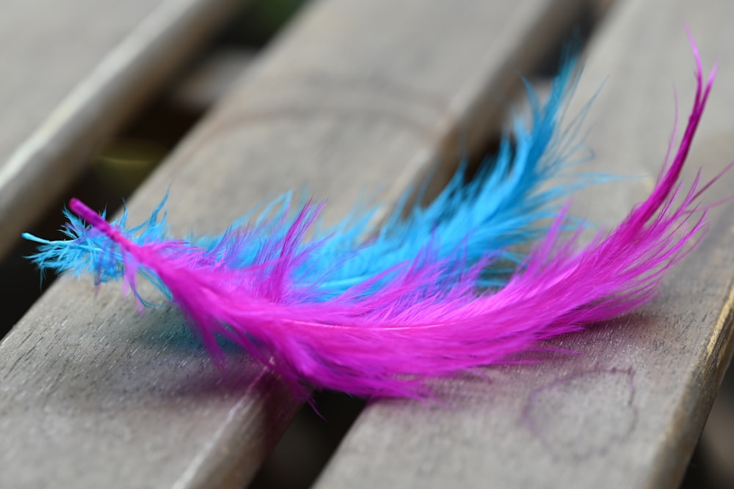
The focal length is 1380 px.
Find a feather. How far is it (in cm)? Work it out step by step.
Location: (422, 293)
Opposite edges: (131, 284), (699, 236)
Span in pixels = √((699 − 131)² + (284 − 236)²) = 570 px
True span ≈ 9.5 cm
Distance from the camera = focal length × true span / span in pixels = 1380 × 9.5 / 570 = 23.0 cm
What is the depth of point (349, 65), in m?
0.319
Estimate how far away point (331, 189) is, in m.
0.276
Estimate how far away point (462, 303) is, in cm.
23.6
